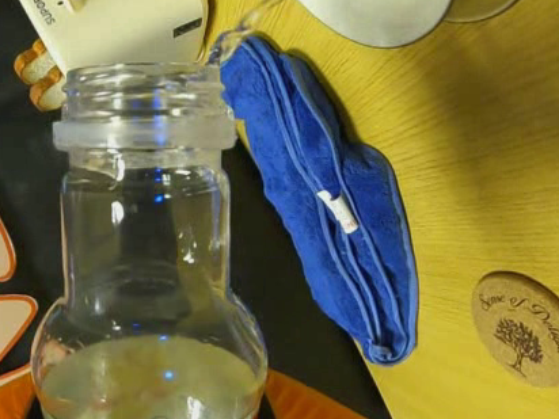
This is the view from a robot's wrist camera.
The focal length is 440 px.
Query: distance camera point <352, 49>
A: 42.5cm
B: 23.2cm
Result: B
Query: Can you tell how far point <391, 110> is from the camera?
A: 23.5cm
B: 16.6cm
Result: A
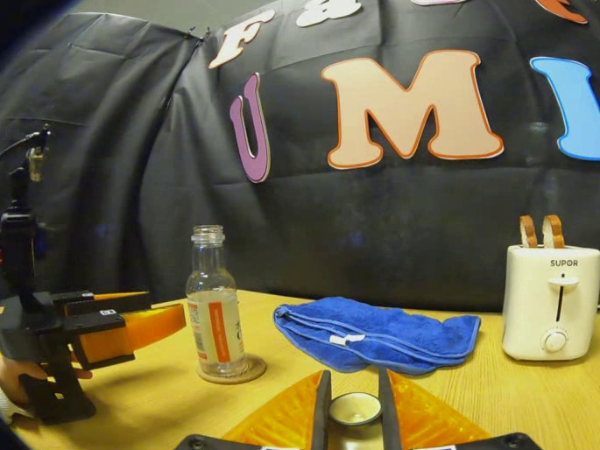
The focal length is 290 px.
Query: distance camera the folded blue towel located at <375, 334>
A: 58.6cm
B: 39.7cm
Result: B
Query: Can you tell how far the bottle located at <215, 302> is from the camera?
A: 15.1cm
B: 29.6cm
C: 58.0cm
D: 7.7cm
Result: B
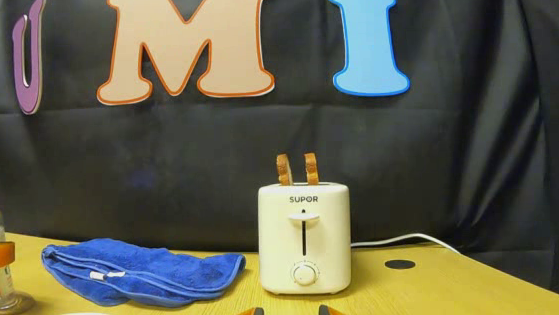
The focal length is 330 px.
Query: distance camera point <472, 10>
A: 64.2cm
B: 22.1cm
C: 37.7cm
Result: A
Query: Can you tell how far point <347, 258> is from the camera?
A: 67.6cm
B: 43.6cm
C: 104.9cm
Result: B
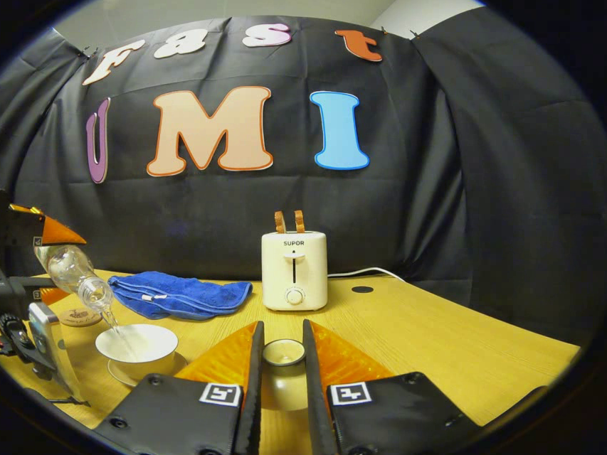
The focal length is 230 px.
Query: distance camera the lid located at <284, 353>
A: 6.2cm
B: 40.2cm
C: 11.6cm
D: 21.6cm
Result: C
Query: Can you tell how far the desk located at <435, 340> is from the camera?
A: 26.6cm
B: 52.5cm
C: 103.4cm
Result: A
